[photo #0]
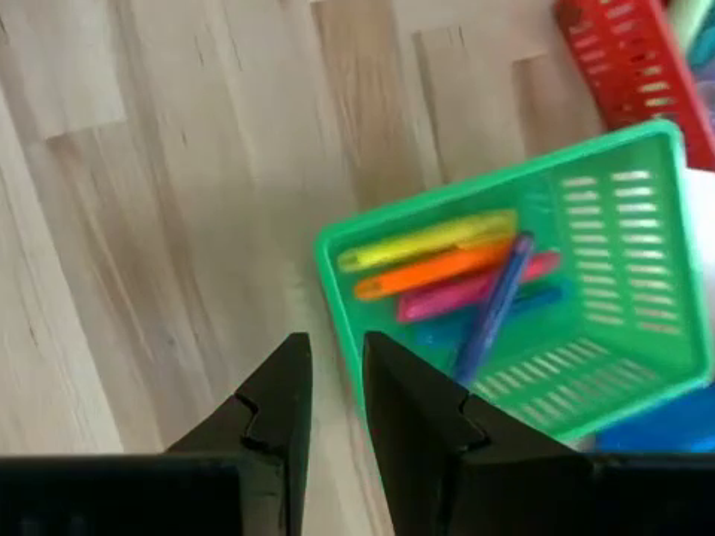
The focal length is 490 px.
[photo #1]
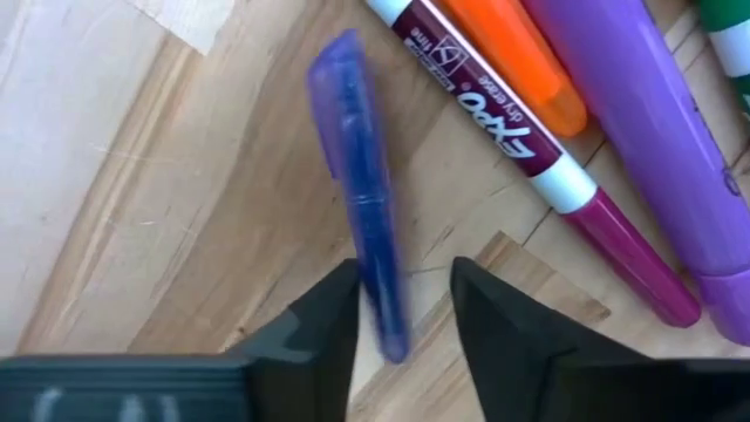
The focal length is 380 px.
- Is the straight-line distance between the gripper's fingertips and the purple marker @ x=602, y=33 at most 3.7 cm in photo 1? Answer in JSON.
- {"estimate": false}
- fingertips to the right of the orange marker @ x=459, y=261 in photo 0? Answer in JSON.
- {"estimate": false}
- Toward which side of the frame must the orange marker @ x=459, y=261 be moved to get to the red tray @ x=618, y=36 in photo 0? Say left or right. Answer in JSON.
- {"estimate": "right"}
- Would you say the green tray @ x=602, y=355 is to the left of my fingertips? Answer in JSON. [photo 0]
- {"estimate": false}
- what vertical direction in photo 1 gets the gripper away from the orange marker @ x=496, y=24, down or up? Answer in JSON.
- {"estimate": "down"}
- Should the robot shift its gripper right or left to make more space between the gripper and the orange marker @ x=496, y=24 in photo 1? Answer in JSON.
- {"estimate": "left"}
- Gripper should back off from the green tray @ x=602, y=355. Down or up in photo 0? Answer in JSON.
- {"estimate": "up"}
